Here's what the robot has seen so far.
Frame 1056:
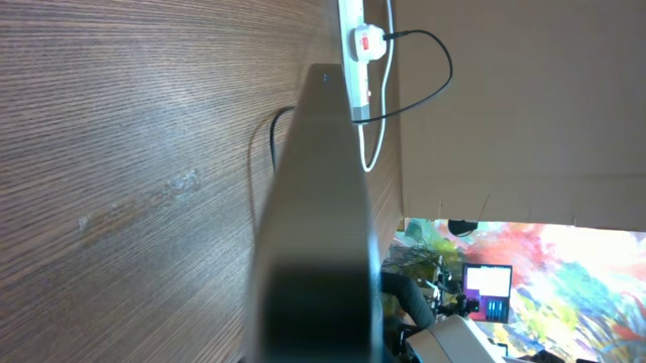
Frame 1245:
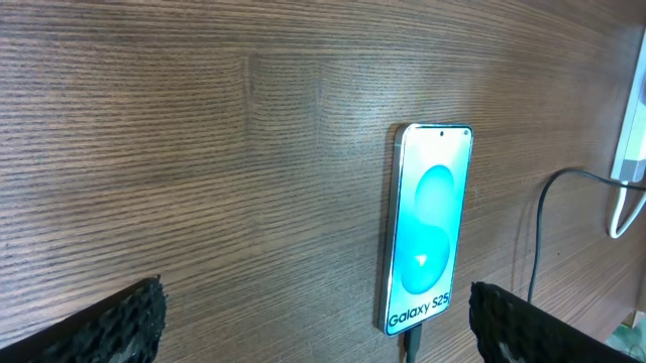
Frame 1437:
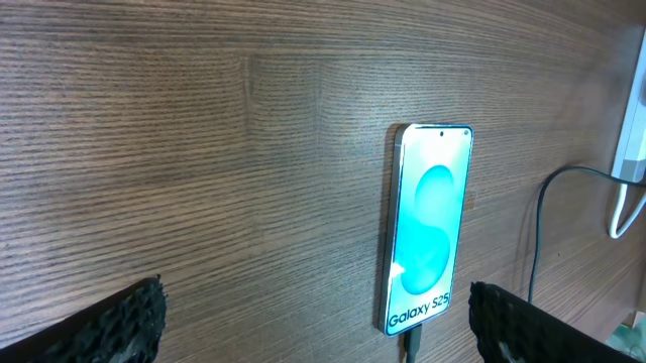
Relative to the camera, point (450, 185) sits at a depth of 0.22 metres.
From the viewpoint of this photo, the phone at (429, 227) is 0.22 metres away.
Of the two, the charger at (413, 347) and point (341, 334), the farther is the charger at (413, 347).
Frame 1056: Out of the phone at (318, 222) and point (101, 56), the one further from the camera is point (101, 56).
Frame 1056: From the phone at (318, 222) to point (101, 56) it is 0.19 metres.
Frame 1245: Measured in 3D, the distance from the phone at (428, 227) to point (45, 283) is 0.20 metres.
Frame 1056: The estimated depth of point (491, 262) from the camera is 2.30 metres.
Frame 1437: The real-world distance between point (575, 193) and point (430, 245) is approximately 0.28 metres.
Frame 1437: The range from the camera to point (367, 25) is 0.17 metres.
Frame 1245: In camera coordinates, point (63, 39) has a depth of 0.11 metres.
